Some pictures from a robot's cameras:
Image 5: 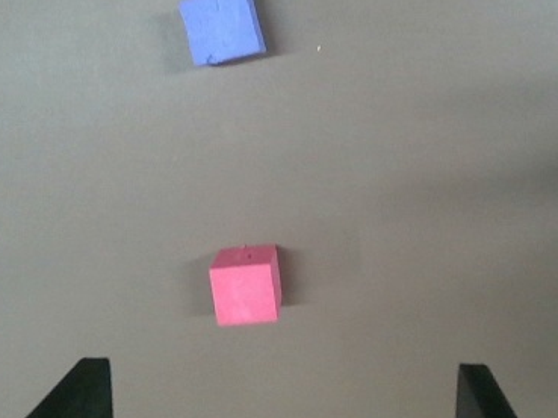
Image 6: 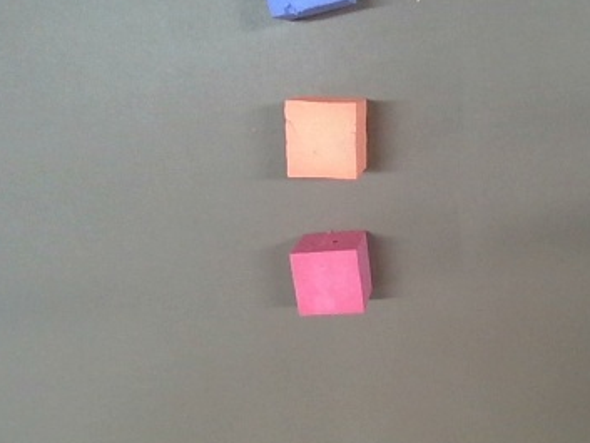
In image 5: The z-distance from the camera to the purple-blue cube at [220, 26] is 52 cm.
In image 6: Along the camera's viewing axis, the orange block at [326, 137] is 53 cm out.
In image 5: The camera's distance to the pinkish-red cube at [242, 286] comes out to 58 cm.
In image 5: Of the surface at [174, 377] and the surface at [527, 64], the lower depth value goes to the surface at [527, 64].
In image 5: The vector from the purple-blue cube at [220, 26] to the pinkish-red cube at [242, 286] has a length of 24 cm.
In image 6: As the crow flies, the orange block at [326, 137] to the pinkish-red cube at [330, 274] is 12 cm.
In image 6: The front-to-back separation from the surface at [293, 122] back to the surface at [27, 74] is 11 cm.
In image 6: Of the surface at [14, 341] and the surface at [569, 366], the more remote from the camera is the surface at [14, 341].
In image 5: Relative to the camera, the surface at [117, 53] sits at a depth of 59 cm.
